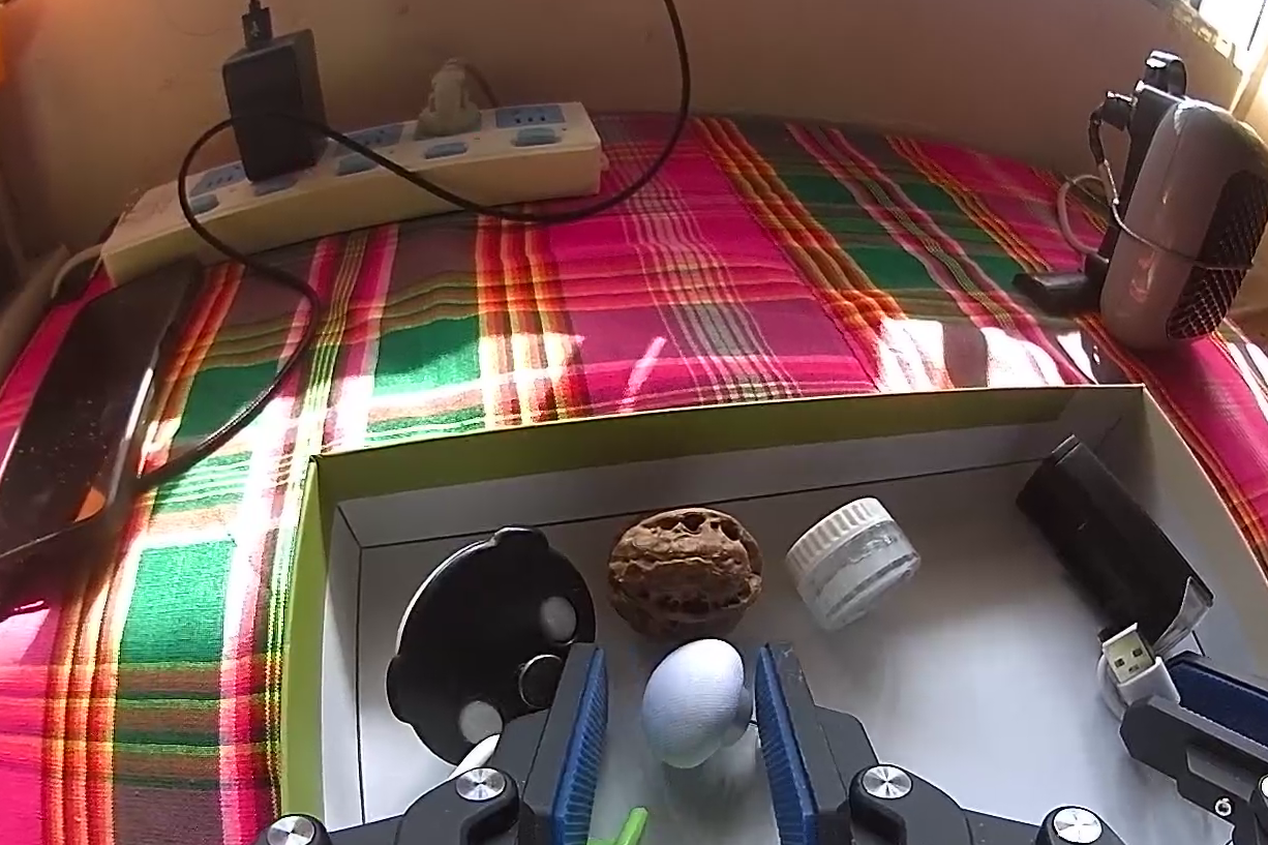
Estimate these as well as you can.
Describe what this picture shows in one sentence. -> A gripper with blue-lined jaws reaches into an open shallow box of small objects, including a walnut and a round black disc, on a bright plaid cloth with a power strip and a speaker behind it.
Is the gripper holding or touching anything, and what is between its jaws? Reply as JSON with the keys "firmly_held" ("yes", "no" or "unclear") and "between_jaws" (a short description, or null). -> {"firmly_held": "unclear", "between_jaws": "white rounded, egg-like object"}
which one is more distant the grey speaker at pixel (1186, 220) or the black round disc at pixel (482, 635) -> The grey speaker
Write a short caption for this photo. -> Gripper over a box of small objects
